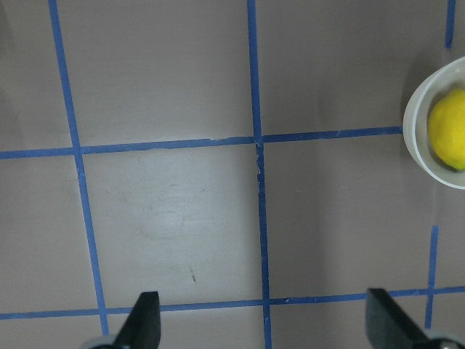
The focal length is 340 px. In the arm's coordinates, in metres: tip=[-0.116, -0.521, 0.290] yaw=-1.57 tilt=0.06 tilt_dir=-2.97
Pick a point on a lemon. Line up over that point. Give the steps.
Lemon: pixel (446, 123)
Spot straight below the gripper: (242, 180)
Error right in the image ≈ 0.238 m
Error up in the image ≈ 0.071 m
Image right, in the arm's axes = (cos(yaw), sin(yaw)) = (cos(-1.57), sin(-1.57)) = (0.001, -1.000)
Image up, in the arm's axes = (-sin(yaw), cos(yaw)) = (1.000, 0.001)
Move = error right × image right + error up × image up = 0.238 × (0.001, -1.000) + 0.071 × (1.000, 0.001) = (0.071, -0.238) m
New position = tip + move = (-0.116, -0.521) + (0.071, -0.238) = (-0.045, -0.759) m
Distance to move = √(0.071² + (-0.238)²) = 0.248 m
Already lined up (within 0.02 m)? 0.248 ≥ 0.02, so no
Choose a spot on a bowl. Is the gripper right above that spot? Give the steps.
Bowl: pixel (449, 78)
Spot straight below the gripper: (242, 180)
Error right in the image ≈ 0.264 m
Error up in the image ≈ 0.127 m
Image right, in the arm's axes = (cos(yaw), sin(yaw)) = (cos(-1.57), sin(-1.57)) = (0.001, -1.000)
Image up, in the arm's axes = (-sin(yaw), cos(yaw)) = (1.000, 0.001)
Move = error right × image right + error up × image up = 0.264 × (0.001, -1.000) + 0.127 × (1.000, 0.001) = (0.127, -0.264) m
New position = tip + move = (-0.116, -0.521) + (0.127, -0.264) = (0.011, -0.785) m
Distance to move = √(0.127² + (-0.264)²) = 0.293 m
Lined up (within 0.02 m)? 0.293 ≥ 0.02, so no
